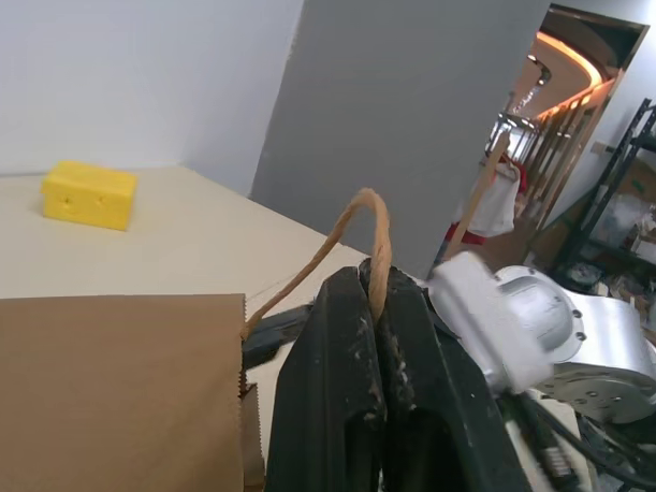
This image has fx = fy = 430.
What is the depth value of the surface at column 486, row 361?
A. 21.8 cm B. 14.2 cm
B
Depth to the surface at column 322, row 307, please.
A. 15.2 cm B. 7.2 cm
B
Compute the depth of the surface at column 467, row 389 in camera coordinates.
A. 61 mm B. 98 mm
A
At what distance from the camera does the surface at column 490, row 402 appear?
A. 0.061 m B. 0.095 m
A
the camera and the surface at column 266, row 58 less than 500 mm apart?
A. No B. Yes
A
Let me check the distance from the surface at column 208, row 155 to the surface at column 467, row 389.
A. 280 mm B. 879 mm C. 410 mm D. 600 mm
B
